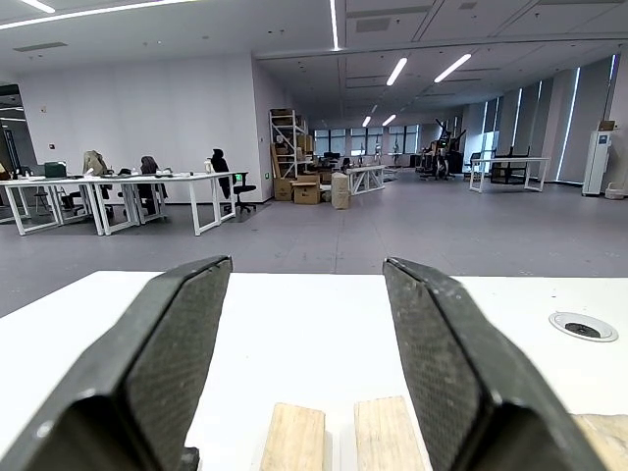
(1) For this image, determine the depth of the point at (271,293). Tell me briefly.
Solution: It's about 41.7 cm away.
(2) For this image, determine the depth of the point at (601,370). Tell me briefly.
Solution: It's about 25.6 cm away.
(3) For this image, determine the depth of the point at (450,298). Tell me briefly.
Solution: It's about 6.7 cm away.
(4) For this image, determine the depth of the point at (317,292). Tell me briefly.
Solution: It's about 41.6 cm away.
(5) For this image, determine the depth of the point at (372,386). Tell me briefly.
Solution: It's about 24.9 cm away.
